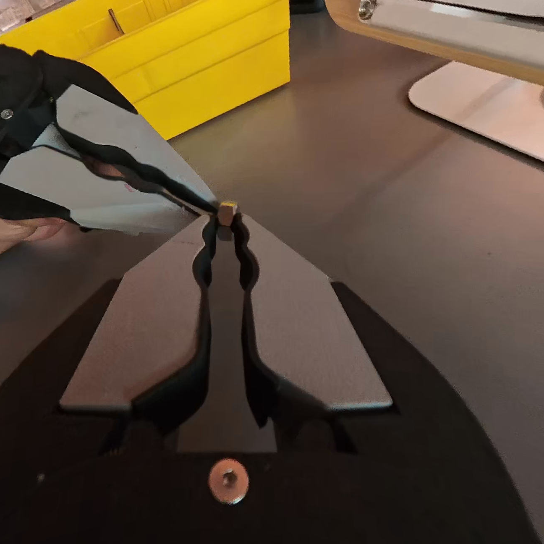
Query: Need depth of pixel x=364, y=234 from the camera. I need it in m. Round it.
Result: 0.22 m.
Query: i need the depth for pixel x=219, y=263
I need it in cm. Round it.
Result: 23 cm.
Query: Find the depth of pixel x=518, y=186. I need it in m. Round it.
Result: 0.23 m.
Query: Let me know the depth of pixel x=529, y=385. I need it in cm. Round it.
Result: 17 cm.
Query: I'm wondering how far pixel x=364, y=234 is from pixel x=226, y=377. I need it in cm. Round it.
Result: 12 cm.
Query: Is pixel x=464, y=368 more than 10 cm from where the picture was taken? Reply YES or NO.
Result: YES.
